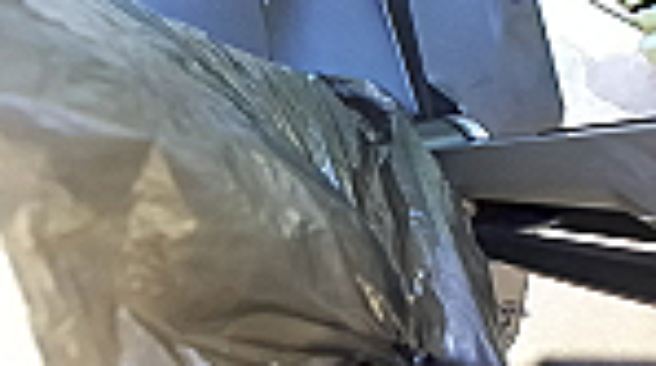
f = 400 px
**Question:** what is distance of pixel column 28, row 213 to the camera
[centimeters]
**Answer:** 10.0 cm

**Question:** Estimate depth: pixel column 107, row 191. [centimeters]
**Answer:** 10.7 cm

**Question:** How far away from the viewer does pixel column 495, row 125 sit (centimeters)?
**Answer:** 54.7 cm

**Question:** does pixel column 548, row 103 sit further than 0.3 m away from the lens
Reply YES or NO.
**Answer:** YES

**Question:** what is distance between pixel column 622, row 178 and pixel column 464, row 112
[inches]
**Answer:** 15.3 in

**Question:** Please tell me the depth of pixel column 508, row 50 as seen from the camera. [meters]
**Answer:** 0.565 m

